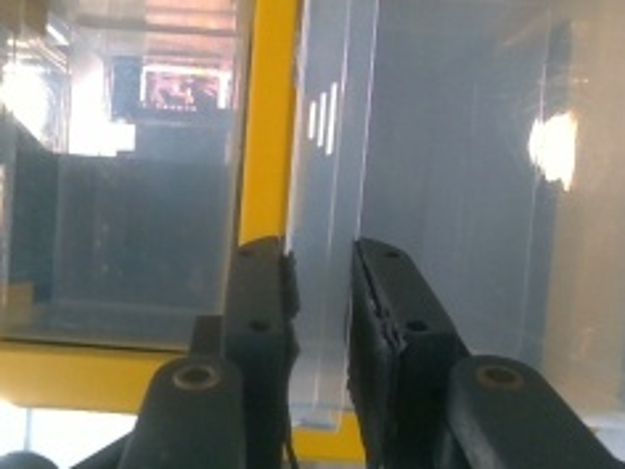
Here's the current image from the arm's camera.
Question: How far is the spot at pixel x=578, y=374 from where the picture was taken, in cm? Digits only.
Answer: 17.6

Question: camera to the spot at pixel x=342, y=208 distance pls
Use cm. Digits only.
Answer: 10.3

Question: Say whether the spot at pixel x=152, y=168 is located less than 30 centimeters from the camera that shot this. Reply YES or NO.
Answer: YES.

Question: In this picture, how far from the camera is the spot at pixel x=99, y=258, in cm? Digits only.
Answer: 18.5

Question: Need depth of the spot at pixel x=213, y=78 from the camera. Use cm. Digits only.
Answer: 19.0

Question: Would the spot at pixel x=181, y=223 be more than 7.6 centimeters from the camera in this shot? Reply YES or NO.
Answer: YES.

